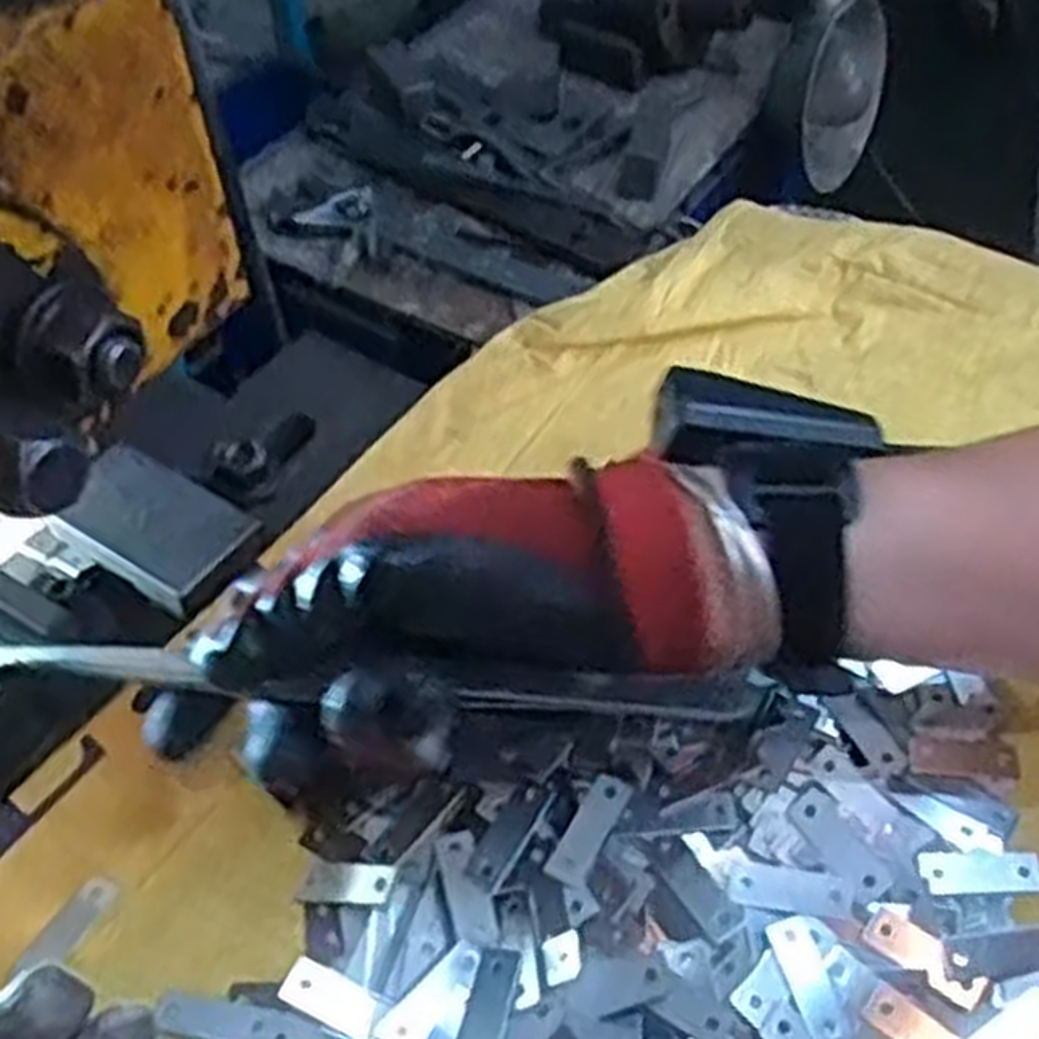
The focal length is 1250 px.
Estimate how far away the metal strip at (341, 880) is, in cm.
36.7
